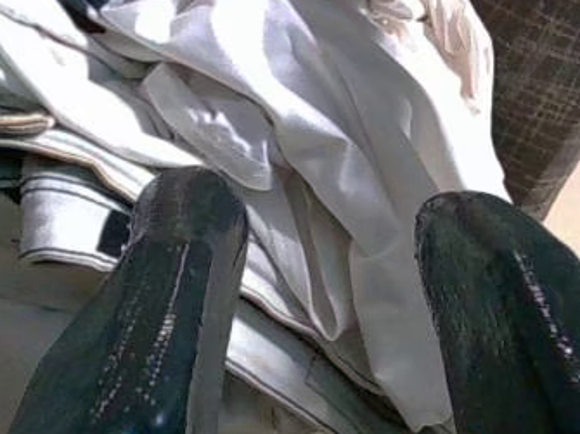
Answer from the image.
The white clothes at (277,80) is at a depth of 0.317 m.
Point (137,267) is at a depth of 0.074 m.
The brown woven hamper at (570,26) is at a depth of 0.508 m.
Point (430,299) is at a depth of 0.104 m.
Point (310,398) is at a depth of 0.339 m.
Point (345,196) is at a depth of 0.322 m.
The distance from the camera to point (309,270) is 0.327 m.
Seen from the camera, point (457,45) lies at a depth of 0.451 m.
